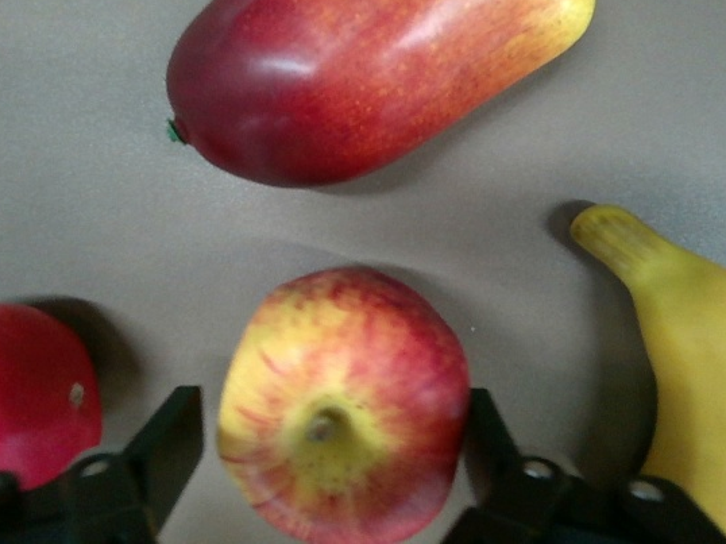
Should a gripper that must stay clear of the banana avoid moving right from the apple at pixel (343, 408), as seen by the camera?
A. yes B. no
A. yes
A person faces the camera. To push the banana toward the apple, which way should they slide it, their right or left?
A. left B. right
B. right
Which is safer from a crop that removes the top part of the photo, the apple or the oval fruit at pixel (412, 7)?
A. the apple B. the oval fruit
A. the apple
